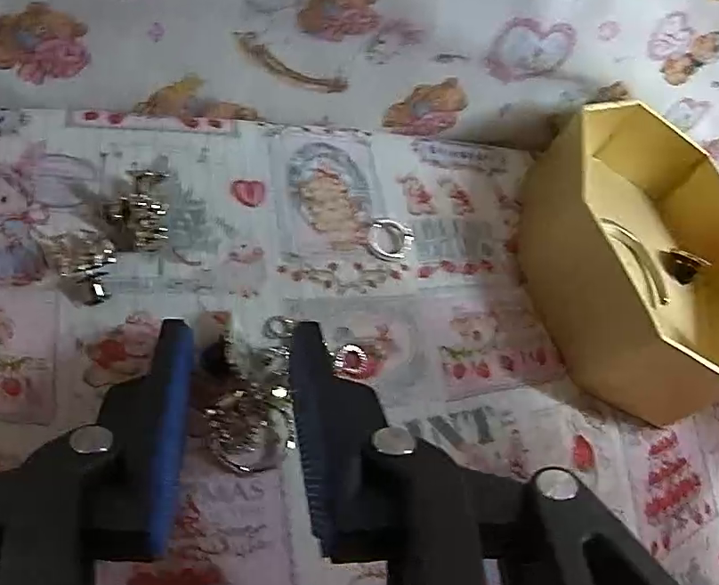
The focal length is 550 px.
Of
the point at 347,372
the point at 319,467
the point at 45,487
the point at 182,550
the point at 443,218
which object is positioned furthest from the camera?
the point at 443,218

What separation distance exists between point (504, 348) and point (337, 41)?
0.107 m

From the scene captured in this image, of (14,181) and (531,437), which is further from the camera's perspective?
(531,437)

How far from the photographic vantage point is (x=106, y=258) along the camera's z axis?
0.427 feet

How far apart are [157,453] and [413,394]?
87 mm

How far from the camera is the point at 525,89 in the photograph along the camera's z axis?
18.7 cm

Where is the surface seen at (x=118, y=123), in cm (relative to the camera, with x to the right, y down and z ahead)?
(-7.1, -5.0, 14.6)

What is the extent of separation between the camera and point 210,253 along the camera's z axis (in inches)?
5.68

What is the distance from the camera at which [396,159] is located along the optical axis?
0.186m

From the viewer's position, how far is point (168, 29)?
0.128 m

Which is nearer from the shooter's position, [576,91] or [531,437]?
[531,437]

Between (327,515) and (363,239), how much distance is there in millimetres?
104

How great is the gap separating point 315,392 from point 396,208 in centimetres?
9.5

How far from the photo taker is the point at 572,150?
179mm

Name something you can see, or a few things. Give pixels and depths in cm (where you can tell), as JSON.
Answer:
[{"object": "small ring", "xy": [391, 240]}, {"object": "box", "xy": [593, 314], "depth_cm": 16.6}]

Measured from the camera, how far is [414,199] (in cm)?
18.2

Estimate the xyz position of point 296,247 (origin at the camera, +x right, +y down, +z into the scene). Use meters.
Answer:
(-0.018, -0.013, 0.156)

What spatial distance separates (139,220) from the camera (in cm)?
13.8
